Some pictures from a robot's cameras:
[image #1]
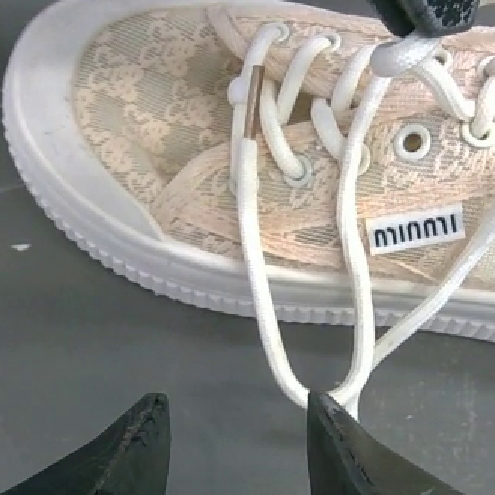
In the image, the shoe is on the right.
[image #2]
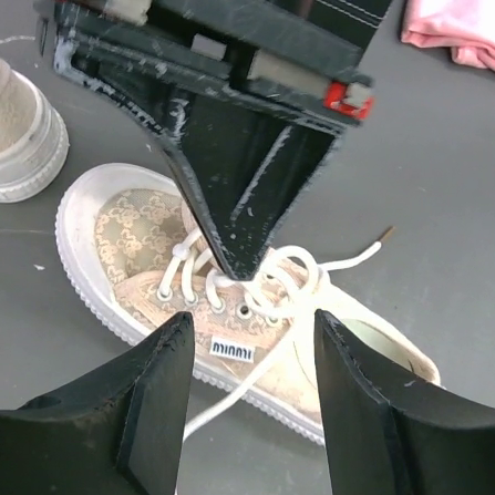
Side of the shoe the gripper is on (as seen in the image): right
